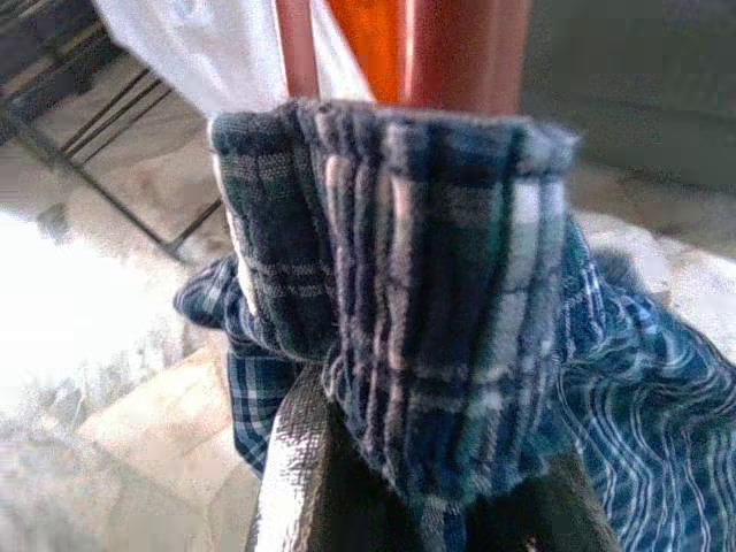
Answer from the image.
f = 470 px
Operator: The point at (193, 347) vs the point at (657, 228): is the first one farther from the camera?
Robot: Yes
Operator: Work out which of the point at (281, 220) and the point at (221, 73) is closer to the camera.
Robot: point at (281, 220)
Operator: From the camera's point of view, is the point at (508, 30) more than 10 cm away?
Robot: No
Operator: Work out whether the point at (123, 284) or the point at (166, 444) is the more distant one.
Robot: point at (123, 284)
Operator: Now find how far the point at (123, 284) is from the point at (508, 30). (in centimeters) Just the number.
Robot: 133.0
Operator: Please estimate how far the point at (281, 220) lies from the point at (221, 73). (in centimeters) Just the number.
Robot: 76.6
